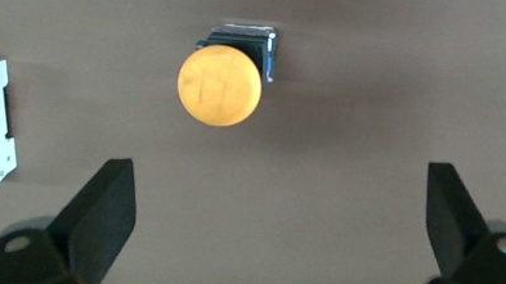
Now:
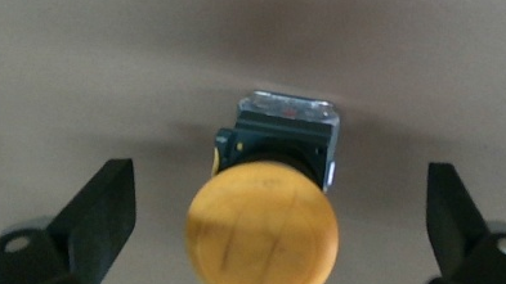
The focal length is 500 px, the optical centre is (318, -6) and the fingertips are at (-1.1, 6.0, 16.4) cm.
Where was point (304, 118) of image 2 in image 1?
[251, 34]
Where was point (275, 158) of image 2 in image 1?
[225, 46]
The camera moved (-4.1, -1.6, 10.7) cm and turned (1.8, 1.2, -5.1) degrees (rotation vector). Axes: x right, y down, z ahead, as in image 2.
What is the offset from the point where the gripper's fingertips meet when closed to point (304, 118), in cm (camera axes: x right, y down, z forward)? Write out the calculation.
In image 1: (251, 34)
Lens distortion: small
With the camera's turn undone = (251, 34) rotated by (-1.8, -1.2, 5.1) degrees = (236, 43)
Shift in y = 43 − 118 = -75 px
Pixels from centre = 43 − (-6) = 49 px
Depth = (focal length × move down − pixels from centre × move ahead) / shift = (500 × (-1.6) − 49 × 10.7) / (-75) = (-800 − 524.3) / (-75) = -1324.3 / (-75) = 17.7 cm
Right of the camera = (x − centre x) × depth / focal length = (304 − 318) × 17.7 / 500 = -0.5 cm
Down from the camera = (y − centre y) × depth / focal length = (118 − (-6)) × 17.7 / 500 = 4.4 cm
From the fingertips = (right, down, depth) − fingertips = (-0.5, 4.4, 17.7) − (-1.1, 6.0, 16.4) = (0.6, -1.6, 1.3) cm
If I closed now, would that point be between the fingertips? maybe
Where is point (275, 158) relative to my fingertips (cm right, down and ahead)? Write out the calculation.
In image 1: (225, 46)
Lens distortion: small
With the camera's turn undone = (225, 46) rotated by (-1.8, -1.2, 5.1) degrees = (209, 53)
Shift in y = 53 − 158 = -105 px
Pixels from centre = 53 − (-6) = 59 px
Depth = (focal length × move down − pixels from centre × move ahead) / shift = (500 × (-1.6) − 59 × 10.7) / (-105) = (-800 − 631.3) / (-105) = -1431.3 / (-105) = 13.6 cm
Right of the camera = (x − centre x) × depth / focal length = (275 − 318) × 13.6 / 500 = -1.2 cm
Down from the camera = (y − centre y) × depth / focal length = (158 − (-6)) × 13.6 / 500 = 4.5 cm
From the fingertips = (right, down, depth) − fingertips = (-1.2, 4.5, 13.6) − (-1.1, 6.0, 16.4) = (-0.1, -1.5, -2.8) cm
If I closed now, would that point be between the fingertips? maybe
